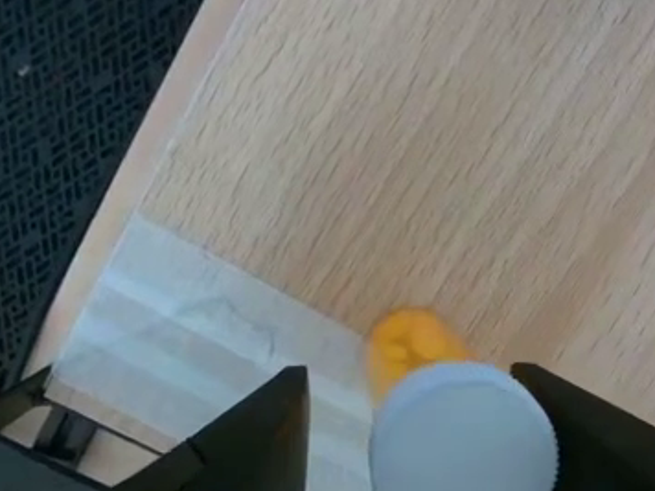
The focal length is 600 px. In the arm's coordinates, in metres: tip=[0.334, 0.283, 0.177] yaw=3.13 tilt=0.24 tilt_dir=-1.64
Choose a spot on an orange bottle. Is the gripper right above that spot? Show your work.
Orange bottle: pixel (444, 434)
Spot straight below the gripper: (408, 392)
Offset right in the image ~ 0.002 m
Offset up in the image ~ 0.003 m
Image right, in the arm's axes = (cos(yaw), sin(yaw)) = (cos(3.13), sin(3.13)) = (-1.000, 0.012)
Image up, in the arm's axes = (-sin(yaw), cos(yaw)) = (-0.012, -1.000)
Move = offset right * image right + offset up * image up = 0.002 * (-1.000, 0.012) + 0.003 * (-0.012, -1.000) = (-0.002, -0.003) m
New position = tip + move = (0.334, 0.283) + (-0.002, -0.003) = (0.332, 0.280) m
Distance to move = sqrt((-0.002)**2 + (-0.003)**2) = 0.004 m
Lined up (within 0.02 m)? 0.004 < 0.02, so yes
